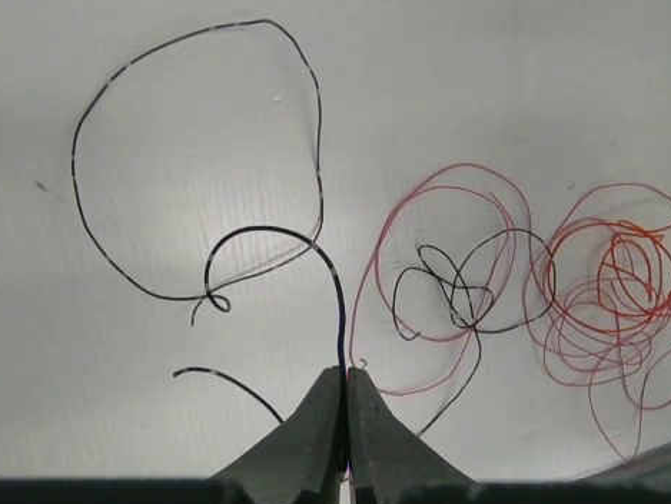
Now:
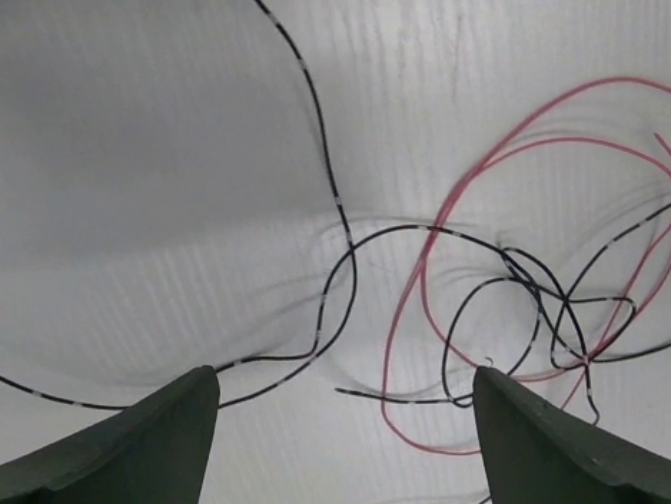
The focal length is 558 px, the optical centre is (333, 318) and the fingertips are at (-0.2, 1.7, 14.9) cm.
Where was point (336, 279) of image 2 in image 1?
[329, 256]
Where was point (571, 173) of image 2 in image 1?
[452, 208]
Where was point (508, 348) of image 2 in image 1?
[426, 315]
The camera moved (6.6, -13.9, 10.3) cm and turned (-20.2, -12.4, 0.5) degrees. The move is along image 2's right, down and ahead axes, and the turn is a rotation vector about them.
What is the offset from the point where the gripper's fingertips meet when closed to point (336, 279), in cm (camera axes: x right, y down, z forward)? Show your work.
Match in image 1: (329, 256)
Lens distortion: small
With the camera's turn undone = (329, 256) rotated by (20.2, 12.4, -0.5) degrees = (458, 34)
Parallax in y = 34 - 279 = -245 px
Pixels from centre = 34 - 318 = -284 px
Depth = (focal length * move down - pixels from centre * move ahead) / parallax = (558 * (-13.9) - (-284) * 10.3) / (-245) = (-7756.2 - (-2925.2)) / (-245) = -4831 / (-245) = 19.7 cm
Right of the camera = (x - centre x) * depth / focal length = (336 - 333) * 19.7 / 558 = 0.1 cm
Down from the camera = (y - centre y) * depth / focal length = (279 - 318) * 19.7 / 558 = -1.4 cm
From the fingertips = (right, down, depth) - fingertips = (0.1, -1.4, 19.7) - (-0.2, 1.7, 14.9) = (0.3, -3.1, 4.8) cm
Between the fingers? no
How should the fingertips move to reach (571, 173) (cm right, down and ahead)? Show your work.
Match in image 1: (452, 208)
Lens distortion: small
With the camera's turn undone = (452, 208) rotated by (20.2, 12.4, -0.5) degrees = (616, -45)
Parallax in y = -45 - 173 = -218 px
Pixels from centre = -45 - 318 = -363 px
Depth = (focal length * move down - pixels from centre * move ahead) / parallax = (558 * (-13.9) - (-363) * 10.3) / (-218) = (-7756.2 - (-3738.9)) / (-218) = -4017.3 / (-218) = 18.4 cm
Right of the camera ~ 8.0 cm
Down from the camera ~ -4.9 cm
From the fingertips = (right, down, depth) - fingertips = (8.0, -4.9, 18.4) - (-0.2, 1.7, 14.9) = (8.2, -6.6, 3.5) cm
Between the fingers? no
